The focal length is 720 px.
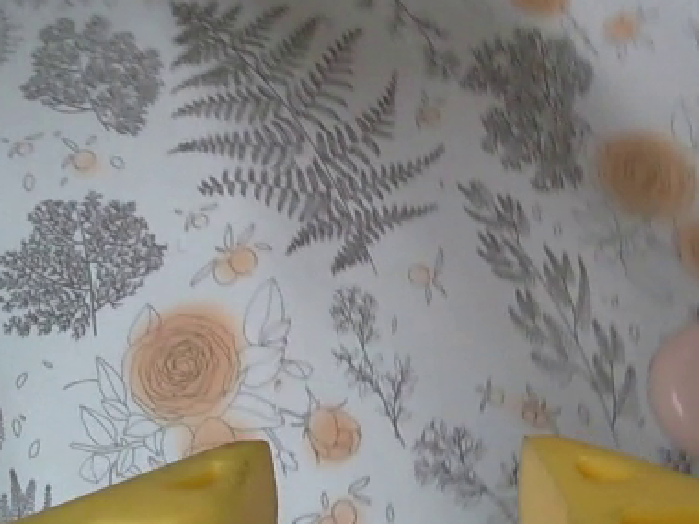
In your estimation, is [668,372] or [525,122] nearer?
[668,372]

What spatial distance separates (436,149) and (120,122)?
0.13 meters

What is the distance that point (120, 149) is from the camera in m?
0.30

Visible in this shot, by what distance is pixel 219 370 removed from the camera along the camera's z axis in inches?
10.20

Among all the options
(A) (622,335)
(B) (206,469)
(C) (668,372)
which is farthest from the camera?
(A) (622,335)

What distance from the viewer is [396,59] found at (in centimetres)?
31.4

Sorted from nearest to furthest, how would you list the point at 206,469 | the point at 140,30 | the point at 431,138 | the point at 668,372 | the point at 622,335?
the point at 206,469 < the point at 668,372 < the point at 622,335 < the point at 431,138 < the point at 140,30

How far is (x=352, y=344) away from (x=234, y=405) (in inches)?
1.79

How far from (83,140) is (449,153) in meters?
0.15

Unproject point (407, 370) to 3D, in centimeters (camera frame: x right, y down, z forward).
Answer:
(2.1, 3.8, 25.7)

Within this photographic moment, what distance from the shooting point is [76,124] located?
30.3cm

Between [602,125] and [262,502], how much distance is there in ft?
0.83

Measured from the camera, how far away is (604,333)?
261 millimetres

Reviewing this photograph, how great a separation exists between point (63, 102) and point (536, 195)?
0.665ft

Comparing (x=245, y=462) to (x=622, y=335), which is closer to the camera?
(x=245, y=462)

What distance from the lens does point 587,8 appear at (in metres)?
0.32

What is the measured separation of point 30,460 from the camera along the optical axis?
0.815ft

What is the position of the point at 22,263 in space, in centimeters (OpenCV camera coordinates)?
(-12.3, 0.0, 27.8)

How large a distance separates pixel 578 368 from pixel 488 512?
59 mm

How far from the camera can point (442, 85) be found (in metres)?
0.31

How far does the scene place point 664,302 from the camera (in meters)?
0.27

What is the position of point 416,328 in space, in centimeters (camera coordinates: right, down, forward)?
(2.5, 2.4, 26.4)

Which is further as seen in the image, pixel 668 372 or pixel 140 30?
pixel 140 30
